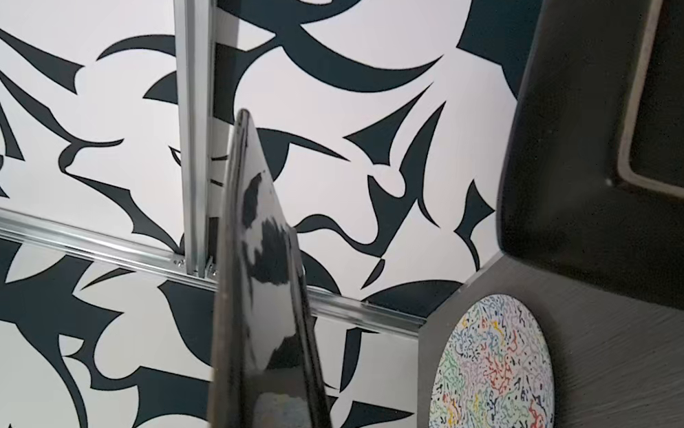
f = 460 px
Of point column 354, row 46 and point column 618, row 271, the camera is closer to point column 618, row 271.
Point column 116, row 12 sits 45.3 cm from the camera.
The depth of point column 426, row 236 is 65.4 cm.
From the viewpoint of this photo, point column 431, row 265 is 70.5 cm away.
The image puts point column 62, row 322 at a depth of 68.6 cm.
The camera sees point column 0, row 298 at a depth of 68.0 cm.
